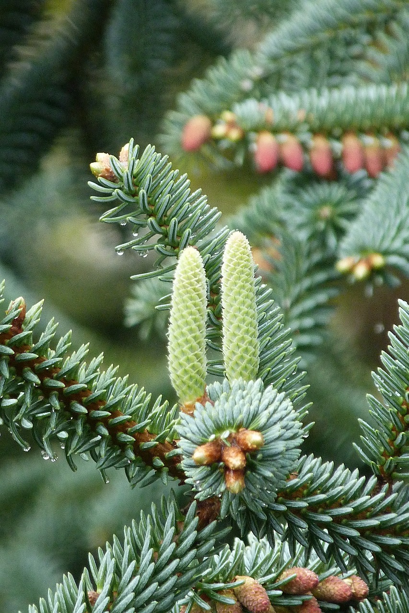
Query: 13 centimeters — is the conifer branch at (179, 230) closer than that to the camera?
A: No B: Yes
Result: A: No
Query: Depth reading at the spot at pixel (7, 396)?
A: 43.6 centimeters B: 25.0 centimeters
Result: B: 25.0 centimeters
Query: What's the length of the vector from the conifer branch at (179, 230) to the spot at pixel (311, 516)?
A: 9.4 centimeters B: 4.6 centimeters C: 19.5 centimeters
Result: A: 9.4 centimeters
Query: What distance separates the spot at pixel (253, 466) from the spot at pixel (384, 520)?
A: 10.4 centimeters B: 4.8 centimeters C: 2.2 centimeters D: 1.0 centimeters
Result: B: 4.8 centimeters
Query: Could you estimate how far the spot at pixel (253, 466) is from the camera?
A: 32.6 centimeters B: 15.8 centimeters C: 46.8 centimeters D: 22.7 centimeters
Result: D: 22.7 centimeters
